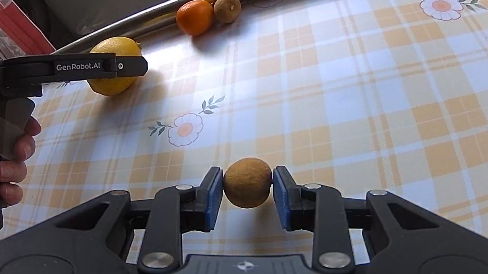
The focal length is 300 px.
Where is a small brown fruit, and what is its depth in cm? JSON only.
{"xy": [228, 5], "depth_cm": 28.1}
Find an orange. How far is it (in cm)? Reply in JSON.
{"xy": [194, 16], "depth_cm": 28.5}
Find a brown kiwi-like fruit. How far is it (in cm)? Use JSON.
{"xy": [248, 178], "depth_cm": 13.2}
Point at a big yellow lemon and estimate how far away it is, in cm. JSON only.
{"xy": [107, 89], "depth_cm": 27.0}
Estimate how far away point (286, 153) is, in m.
0.188
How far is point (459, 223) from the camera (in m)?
0.121
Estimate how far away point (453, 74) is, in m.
0.172
